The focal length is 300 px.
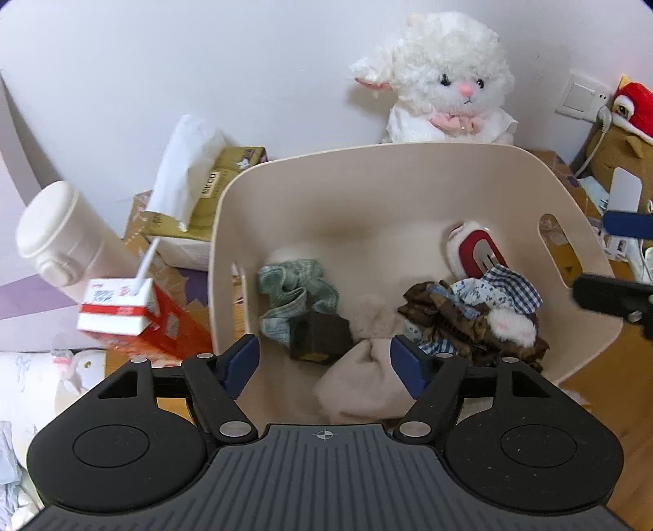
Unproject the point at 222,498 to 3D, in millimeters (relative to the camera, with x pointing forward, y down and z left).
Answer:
(38, 40, 18)

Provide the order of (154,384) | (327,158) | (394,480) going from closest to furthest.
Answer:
(394,480) → (154,384) → (327,158)

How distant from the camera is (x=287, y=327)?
0.826 ft

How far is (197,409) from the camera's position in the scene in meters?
0.070

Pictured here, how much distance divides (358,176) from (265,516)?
25.2cm

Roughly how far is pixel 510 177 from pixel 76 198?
0.373 metres

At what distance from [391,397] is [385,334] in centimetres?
5.4

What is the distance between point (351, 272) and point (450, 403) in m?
0.237

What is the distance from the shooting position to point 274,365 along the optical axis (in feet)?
0.839

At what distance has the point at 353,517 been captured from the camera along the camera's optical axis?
0.118 feet

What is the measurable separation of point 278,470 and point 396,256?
28.0cm

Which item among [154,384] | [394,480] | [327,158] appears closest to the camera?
[394,480]

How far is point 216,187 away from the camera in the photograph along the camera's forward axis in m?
0.295

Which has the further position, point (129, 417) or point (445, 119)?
point (445, 119)

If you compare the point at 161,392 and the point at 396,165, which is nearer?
the point at 161,392

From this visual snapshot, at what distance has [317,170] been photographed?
0.797 feet

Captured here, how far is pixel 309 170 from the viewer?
0.240m

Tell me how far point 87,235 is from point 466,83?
1.089 ft

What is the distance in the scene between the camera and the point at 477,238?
28.0 cm

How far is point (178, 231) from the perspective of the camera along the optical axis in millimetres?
272

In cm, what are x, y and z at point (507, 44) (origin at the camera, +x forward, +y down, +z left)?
(23.7, -27.0, -22.2)

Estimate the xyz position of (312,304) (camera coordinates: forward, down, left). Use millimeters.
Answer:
(270, 34, 11)

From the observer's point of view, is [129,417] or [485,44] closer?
[129,417]
